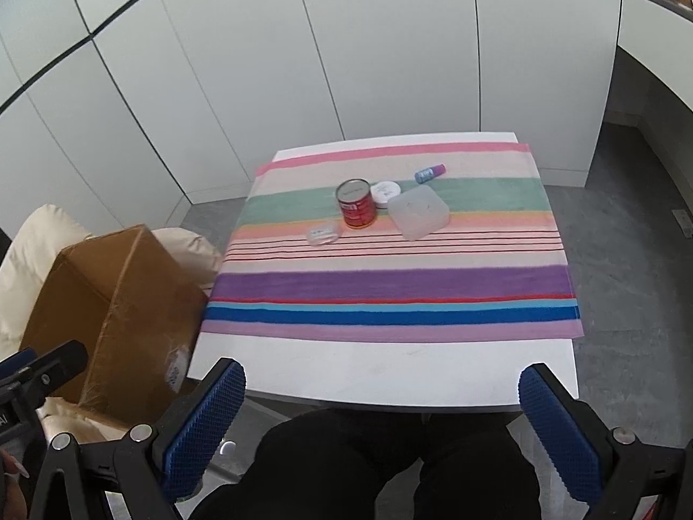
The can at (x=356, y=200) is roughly 5.0 cm across.
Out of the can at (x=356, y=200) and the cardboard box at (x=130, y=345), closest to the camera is the cardboard box.
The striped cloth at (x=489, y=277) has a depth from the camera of 43.5 cm.
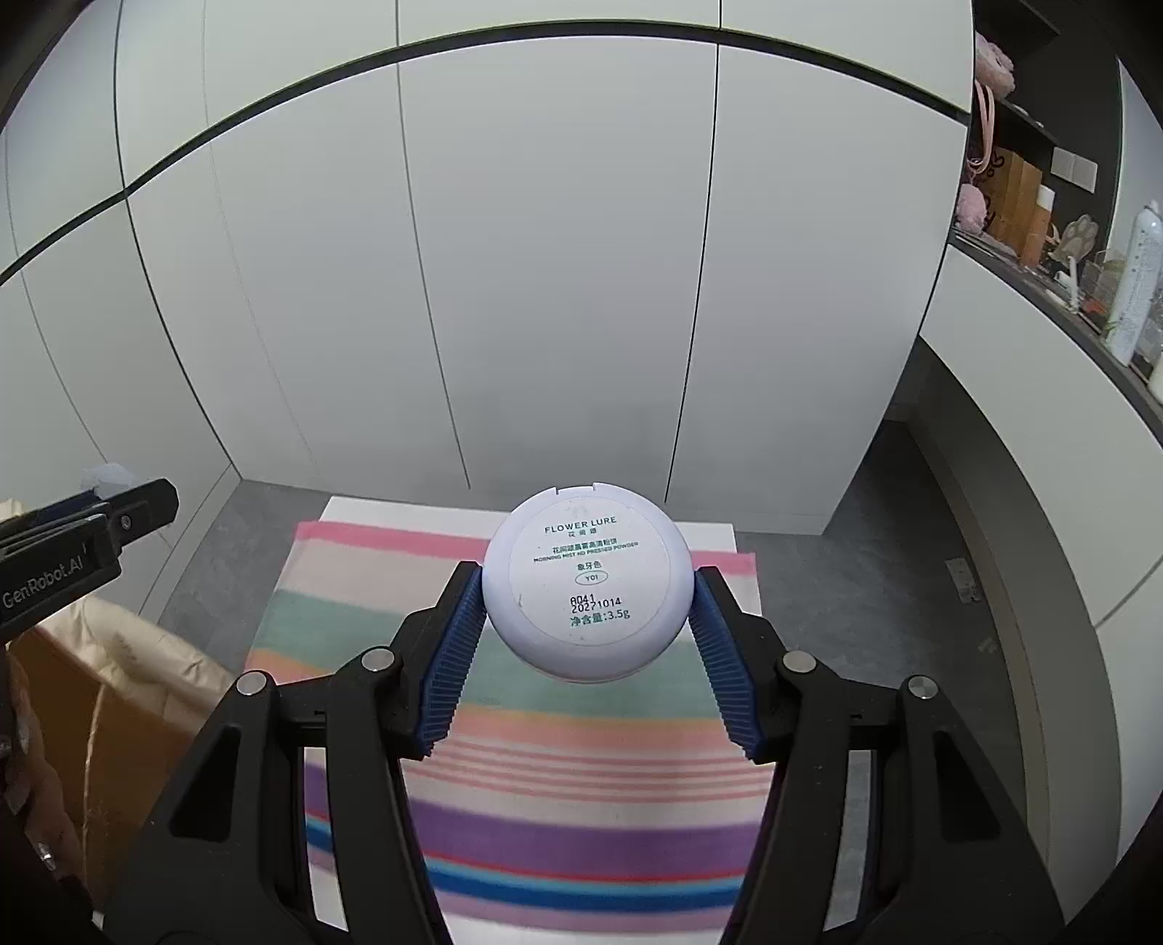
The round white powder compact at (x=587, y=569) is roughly 5.6 cm across.
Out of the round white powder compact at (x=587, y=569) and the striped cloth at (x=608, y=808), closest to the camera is the round white powder compact.
